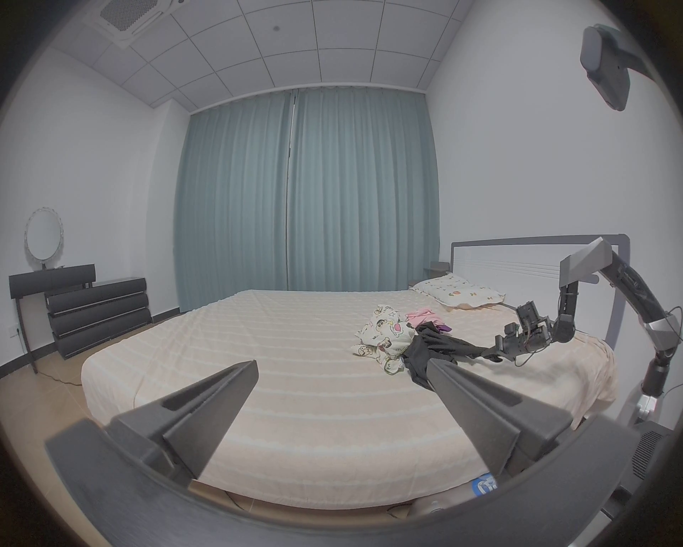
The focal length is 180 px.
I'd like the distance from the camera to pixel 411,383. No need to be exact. 44 centimeters
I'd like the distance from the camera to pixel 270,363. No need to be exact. 53 centimeters
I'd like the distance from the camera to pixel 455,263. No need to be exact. 157 centimeters
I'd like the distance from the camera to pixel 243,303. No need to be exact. 120 centimeters
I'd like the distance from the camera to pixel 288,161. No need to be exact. 184 centimeters
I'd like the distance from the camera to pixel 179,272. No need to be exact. 200 centimeters
